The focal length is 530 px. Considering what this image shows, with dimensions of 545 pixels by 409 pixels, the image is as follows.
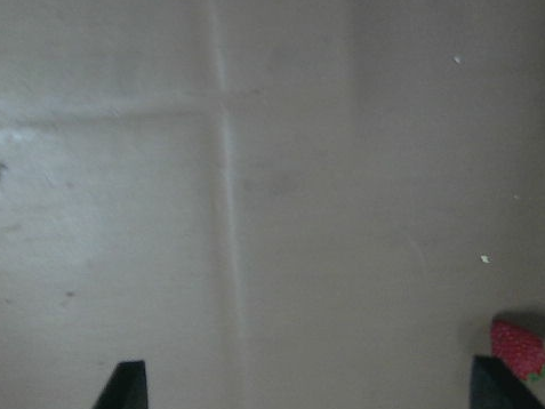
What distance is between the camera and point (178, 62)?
0.260 m

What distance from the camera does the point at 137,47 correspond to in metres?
0.256

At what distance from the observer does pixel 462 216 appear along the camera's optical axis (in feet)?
0.988

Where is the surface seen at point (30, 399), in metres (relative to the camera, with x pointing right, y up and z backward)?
(-0.153, -0.123, -0.340)

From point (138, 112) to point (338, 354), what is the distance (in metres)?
0.190

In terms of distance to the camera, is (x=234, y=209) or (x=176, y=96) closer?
(x=176, y=96)

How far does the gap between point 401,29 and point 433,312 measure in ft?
0.556

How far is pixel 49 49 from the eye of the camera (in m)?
0.254

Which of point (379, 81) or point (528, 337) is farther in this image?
point (528, 337)

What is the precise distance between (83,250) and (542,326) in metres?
0.279

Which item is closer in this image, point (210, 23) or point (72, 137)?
point (210, 23)

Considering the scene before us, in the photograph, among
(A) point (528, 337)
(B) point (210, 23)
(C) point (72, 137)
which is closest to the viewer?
(B) point (210, 23)

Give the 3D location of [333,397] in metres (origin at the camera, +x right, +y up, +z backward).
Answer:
(0.039, -0.124, -0.349)

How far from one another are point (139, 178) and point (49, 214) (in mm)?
55

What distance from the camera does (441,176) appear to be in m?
0.290

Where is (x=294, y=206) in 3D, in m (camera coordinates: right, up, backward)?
(0.012, -0.001, -0.294)

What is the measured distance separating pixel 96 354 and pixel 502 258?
249 mm

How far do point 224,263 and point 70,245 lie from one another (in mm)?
87

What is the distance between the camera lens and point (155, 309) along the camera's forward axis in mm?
317

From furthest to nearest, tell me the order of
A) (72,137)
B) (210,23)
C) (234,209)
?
(234,209) → (72,137) → (210,23)

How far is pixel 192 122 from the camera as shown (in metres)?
0.272

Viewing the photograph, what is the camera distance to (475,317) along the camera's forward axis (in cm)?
32.9

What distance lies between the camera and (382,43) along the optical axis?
0.854 feet
